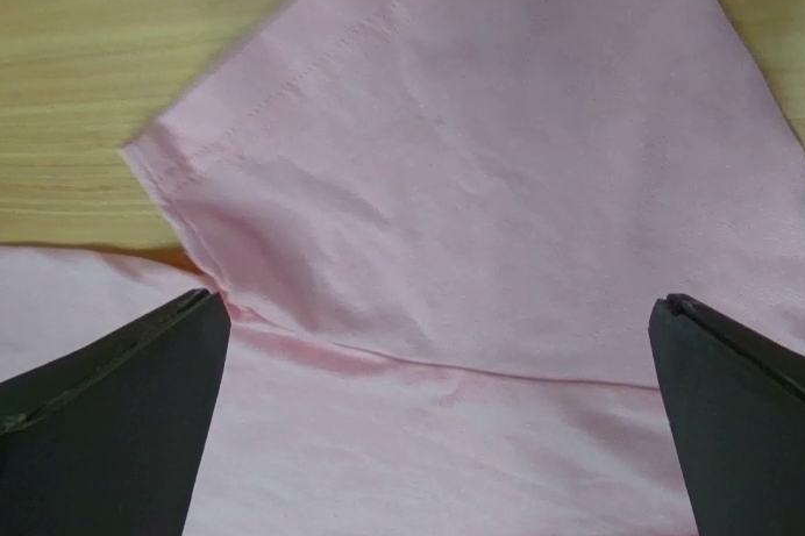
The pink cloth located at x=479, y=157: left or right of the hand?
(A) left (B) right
B
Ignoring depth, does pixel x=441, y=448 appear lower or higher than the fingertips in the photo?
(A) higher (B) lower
B
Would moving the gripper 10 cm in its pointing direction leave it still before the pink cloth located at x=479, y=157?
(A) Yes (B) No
B
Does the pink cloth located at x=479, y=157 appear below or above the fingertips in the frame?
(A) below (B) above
B
